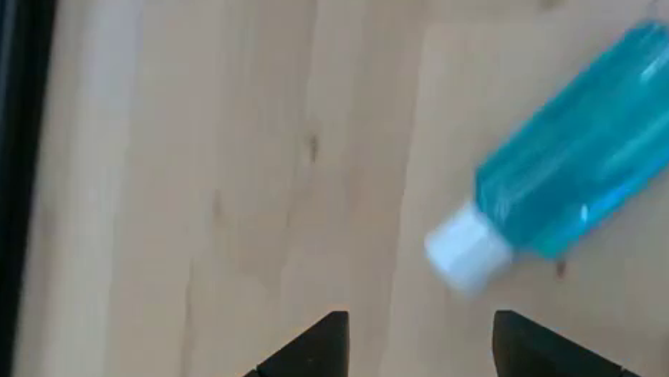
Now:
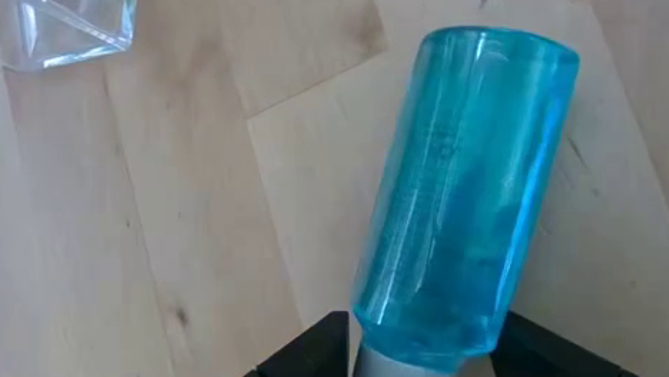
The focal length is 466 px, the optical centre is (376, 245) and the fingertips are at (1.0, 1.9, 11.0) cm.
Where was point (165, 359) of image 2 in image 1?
[289, 171]
